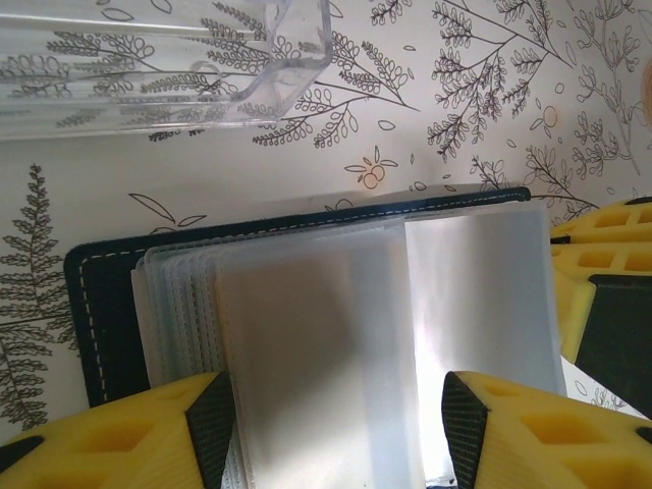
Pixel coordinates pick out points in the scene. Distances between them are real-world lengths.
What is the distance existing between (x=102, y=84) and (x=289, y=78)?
0.153ft

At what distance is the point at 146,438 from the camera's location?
0.207ft

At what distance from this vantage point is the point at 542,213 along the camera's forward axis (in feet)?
0.386

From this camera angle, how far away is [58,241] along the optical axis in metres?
0.087

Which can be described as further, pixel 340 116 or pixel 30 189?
pixel 340 116

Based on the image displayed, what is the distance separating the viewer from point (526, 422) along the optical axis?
0.226 feet

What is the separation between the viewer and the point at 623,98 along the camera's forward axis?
193 mm

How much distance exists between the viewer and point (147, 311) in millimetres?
90

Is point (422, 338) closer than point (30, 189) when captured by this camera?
No

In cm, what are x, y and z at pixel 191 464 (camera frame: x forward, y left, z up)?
(7.0, 2.5, -3.9)

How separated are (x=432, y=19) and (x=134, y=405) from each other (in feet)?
0.463

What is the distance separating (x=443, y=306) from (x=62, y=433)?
9.7 centimetres

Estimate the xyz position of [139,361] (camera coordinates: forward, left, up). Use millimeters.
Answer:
(96, 46, -28)

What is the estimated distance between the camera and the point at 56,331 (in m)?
0.088

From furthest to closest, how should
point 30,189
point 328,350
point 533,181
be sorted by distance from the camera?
point 533,181, point 328,350, point 30,189

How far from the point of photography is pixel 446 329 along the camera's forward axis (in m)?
0.121

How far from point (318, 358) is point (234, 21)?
9.0 centimetres

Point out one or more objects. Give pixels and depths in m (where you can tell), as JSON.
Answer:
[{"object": "card holder", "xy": [102, 305], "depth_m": 0.091}, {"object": "clear plastic box", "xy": [163, 71]}]
